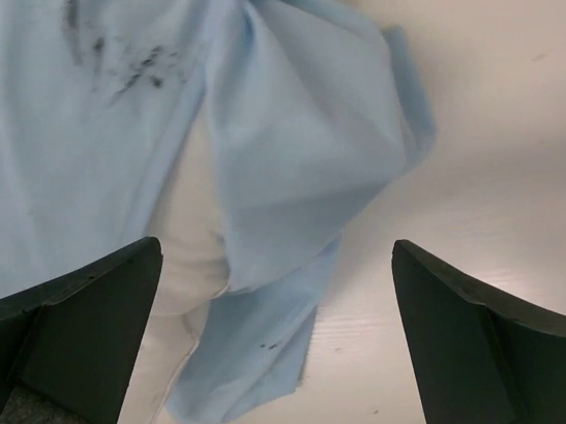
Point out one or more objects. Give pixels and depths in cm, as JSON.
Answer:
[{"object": "pillow", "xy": [190, 245], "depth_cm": 21.0}]

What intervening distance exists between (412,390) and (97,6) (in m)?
0.343

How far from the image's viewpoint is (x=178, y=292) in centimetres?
22.5

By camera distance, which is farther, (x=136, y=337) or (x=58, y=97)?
(x=58, y=97)

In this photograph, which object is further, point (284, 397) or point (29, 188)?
point (284, 397)

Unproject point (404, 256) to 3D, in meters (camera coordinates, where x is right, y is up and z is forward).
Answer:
(0.040, -0.015, 0.133)

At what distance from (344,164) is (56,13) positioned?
0.485ft

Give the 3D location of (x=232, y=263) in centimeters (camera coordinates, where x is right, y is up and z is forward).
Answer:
(-2.7, -2.7, 22.1)

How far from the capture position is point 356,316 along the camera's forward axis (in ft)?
1.109

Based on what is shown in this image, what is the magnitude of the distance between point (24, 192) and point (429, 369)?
0.587 feet

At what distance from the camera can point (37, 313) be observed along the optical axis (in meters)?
0.081

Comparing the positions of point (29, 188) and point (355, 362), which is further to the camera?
point (355, 362)

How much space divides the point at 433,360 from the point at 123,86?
6.38 inches

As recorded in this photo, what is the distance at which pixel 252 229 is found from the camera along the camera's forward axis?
0.214 m

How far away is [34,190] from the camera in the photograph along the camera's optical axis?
0.182 m

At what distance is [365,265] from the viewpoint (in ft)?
1.079

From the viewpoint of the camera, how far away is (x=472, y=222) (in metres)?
0.304

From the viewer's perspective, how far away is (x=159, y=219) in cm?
19.4
